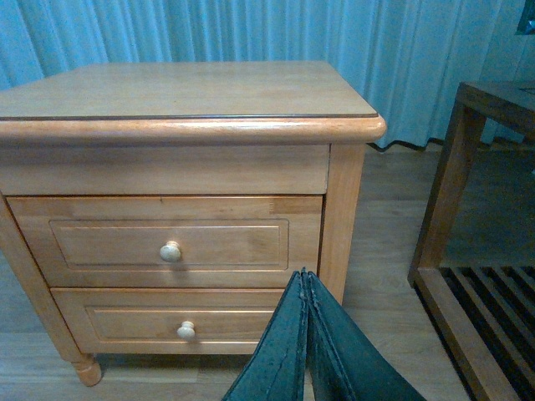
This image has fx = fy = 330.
Lit by the same flash from equal distance, which of the drawer at [185, 241] or the knob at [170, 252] would block more of the light?
the drawer
For a narrow frame that holds only half the photo, left or right, which half should go in so the knob is included?
left
Which one is the better candidate to be covered up by placing the other over it, the drawer at [185, 241] or the knob?
the knob
